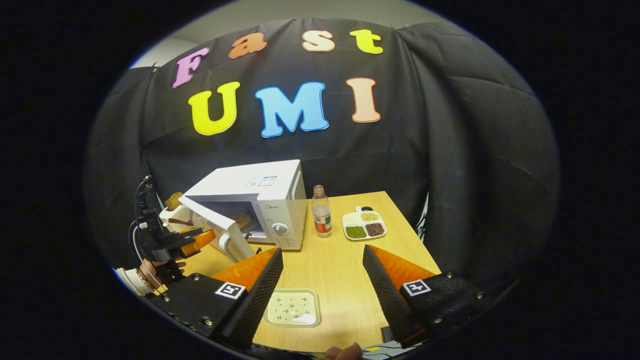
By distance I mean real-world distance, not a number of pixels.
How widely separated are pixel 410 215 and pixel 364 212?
0.525 meters

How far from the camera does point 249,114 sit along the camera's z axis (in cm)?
66.0

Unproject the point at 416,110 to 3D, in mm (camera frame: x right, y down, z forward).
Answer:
(504, -437, 658)

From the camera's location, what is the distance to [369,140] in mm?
745

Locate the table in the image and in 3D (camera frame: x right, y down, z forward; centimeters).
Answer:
(340, 260), at (5.7, 26.5, 43.6)

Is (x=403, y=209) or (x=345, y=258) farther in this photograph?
(x=403, y=209)

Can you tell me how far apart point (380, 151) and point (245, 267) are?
2.639 ft

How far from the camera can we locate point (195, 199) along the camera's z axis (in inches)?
16.61

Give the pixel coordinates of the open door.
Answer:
(222, 232)

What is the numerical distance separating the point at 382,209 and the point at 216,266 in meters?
0.692

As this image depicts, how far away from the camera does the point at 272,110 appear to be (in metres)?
0.666

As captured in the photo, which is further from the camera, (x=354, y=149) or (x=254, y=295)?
(x=354, y=149)

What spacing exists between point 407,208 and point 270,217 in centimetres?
84.6

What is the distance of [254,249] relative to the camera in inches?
19.09

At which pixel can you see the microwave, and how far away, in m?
(265, 190), 0.415 m

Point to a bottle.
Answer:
[322, 211]

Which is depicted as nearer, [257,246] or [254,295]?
[254,295]

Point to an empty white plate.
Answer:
(293, 307)

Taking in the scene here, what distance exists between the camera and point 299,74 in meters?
0.603

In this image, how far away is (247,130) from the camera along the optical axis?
27.17 inches

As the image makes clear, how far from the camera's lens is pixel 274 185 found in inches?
17.26

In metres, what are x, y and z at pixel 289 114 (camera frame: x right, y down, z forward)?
(-0.152, -0.370, 0.681)
